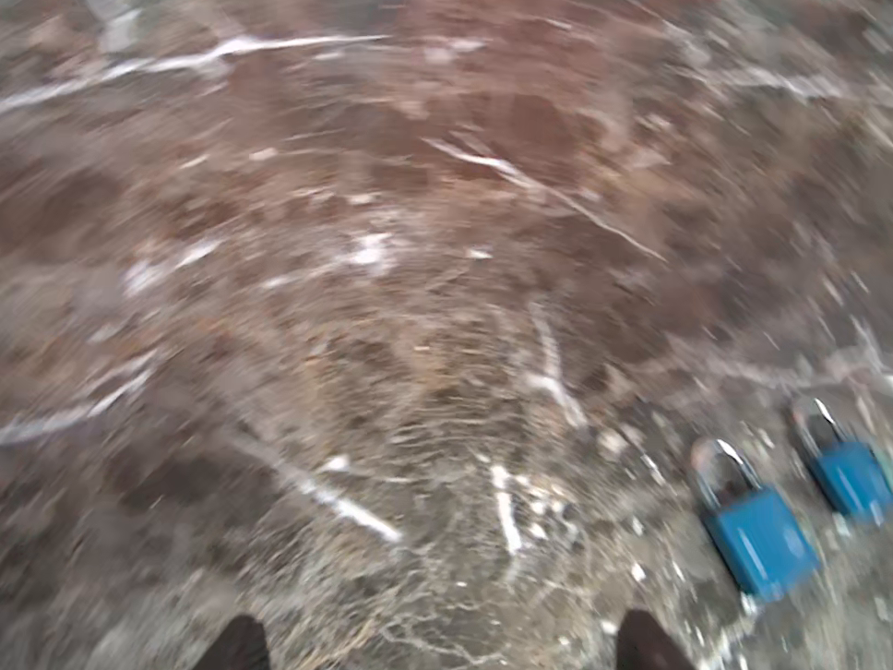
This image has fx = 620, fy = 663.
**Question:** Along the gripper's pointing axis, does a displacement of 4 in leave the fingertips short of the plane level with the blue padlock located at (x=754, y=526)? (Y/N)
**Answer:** Y.

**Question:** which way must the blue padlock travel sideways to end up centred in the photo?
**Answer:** Left.

